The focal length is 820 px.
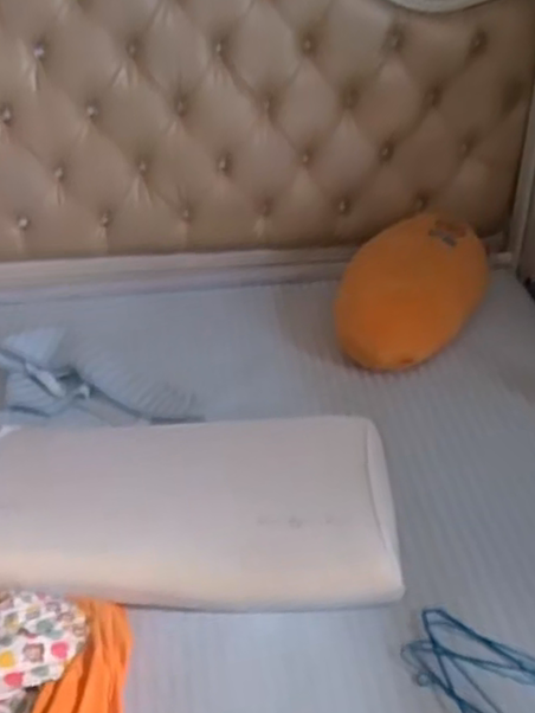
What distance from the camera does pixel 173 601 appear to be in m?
1.167

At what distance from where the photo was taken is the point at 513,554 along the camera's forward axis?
1234 mm

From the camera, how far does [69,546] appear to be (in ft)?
3.897

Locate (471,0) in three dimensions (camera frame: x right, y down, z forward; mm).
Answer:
(414, -707, 1753)

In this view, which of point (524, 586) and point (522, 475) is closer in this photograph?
point (524, 586)

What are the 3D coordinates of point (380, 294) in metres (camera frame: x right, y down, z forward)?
(0.224, -0.118, 1.640)

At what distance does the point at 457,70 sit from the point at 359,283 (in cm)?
51.7

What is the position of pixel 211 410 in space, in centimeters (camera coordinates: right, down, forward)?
(-10.5, 10.4, 153.7)

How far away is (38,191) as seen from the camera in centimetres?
185.9

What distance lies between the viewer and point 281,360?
5.502 feet

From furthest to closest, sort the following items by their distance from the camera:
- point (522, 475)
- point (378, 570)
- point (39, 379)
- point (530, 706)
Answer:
point (39, 379)
point (522, 475)
point (378, 570)
point (530, 706)

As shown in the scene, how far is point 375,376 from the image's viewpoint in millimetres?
1602

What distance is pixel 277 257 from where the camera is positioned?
1.953m

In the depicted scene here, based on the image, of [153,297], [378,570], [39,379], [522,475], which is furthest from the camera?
[153,297]

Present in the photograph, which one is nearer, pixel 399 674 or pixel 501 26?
pixel 399 674

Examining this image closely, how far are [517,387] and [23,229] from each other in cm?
113.5

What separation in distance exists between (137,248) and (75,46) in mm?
431

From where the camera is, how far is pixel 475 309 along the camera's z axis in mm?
1688

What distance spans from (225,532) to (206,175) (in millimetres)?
935

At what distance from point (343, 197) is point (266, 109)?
0.256m

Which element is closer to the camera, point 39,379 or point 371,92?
point 39,379

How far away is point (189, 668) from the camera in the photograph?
1.082 meters

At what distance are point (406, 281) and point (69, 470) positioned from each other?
2.496 ft
